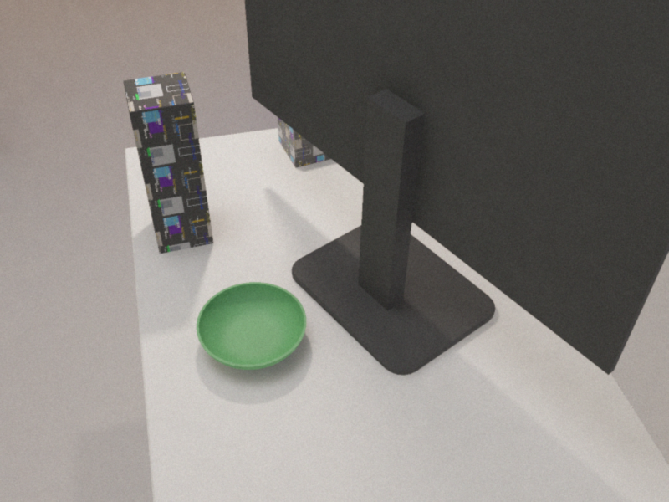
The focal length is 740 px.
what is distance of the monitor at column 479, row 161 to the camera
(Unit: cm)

68.0

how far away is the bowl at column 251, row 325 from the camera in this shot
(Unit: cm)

87.7

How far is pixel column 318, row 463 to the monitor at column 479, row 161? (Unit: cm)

34.2

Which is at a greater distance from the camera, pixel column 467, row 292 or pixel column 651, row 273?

pixel column 467, row 292

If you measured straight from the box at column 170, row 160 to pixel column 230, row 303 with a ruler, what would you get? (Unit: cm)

18.3

